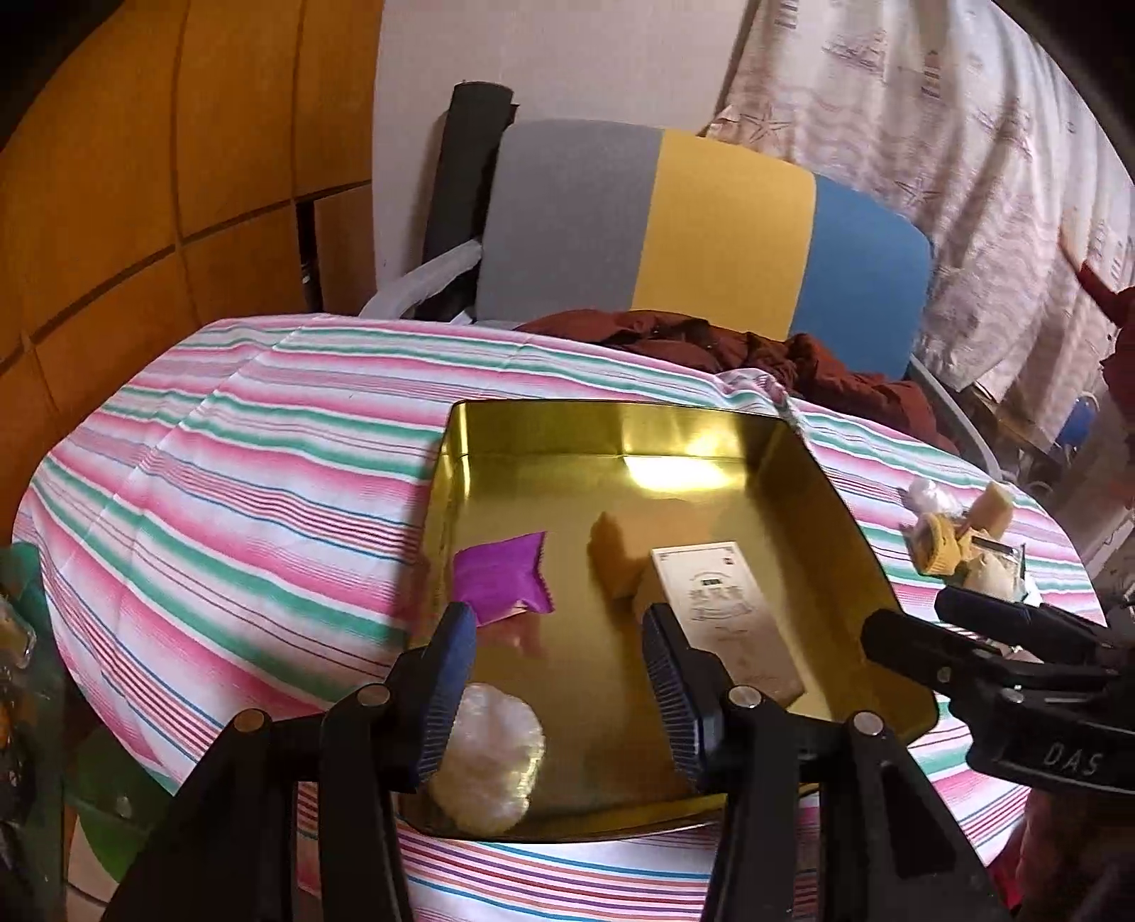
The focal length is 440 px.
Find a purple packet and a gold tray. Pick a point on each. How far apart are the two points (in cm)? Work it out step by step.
Purple packet: at (498, 577), depth ≈ 22.5 cm
Gold tray: at (518, 465), depth ≈ 33.6 cm
Gap across the image ≈ 6.6 cm
Depth gap = 33.6 − 22.5 = 11.1 cm
Straight-line distance = √(gap across the image² + depth gap²) = √(6.6² + 11.1²) = 12.9 cm
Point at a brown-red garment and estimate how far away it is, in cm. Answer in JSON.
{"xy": [683, 340], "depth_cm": 69.0}
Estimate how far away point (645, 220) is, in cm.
81.2
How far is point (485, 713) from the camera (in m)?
0.168
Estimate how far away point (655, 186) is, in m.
0.770
